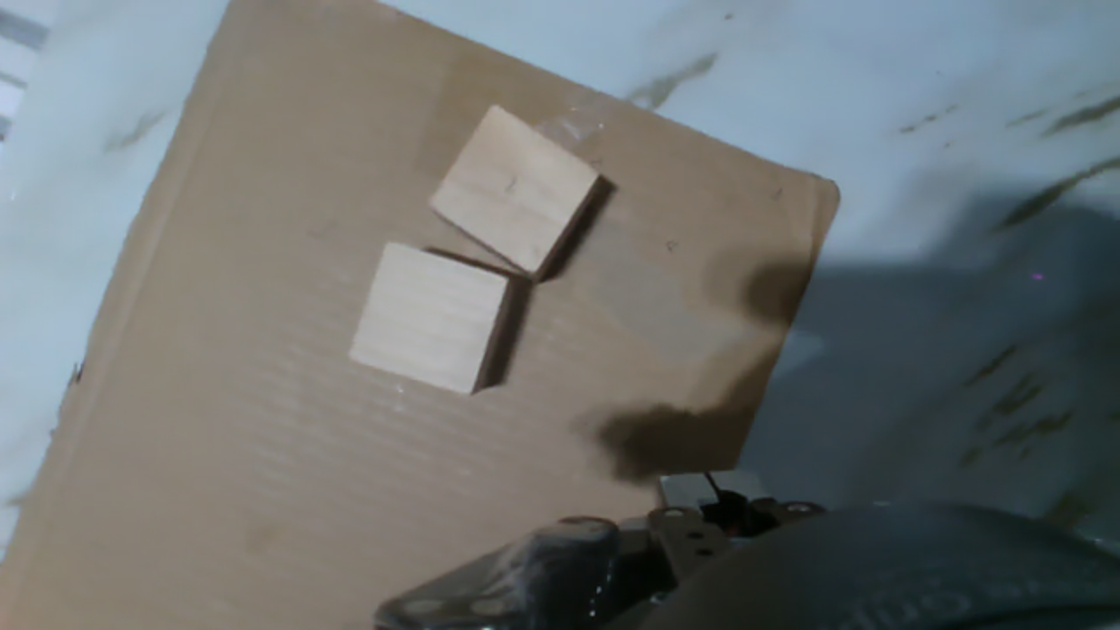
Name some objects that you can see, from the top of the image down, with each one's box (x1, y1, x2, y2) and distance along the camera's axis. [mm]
brown cardboard sheet: [0, 0, 838, 630]; 355 mm
wooden block: [430, 105, 598, 278]; 305 mm
wooden block: [350, 243, 509, 394]; 305 mm

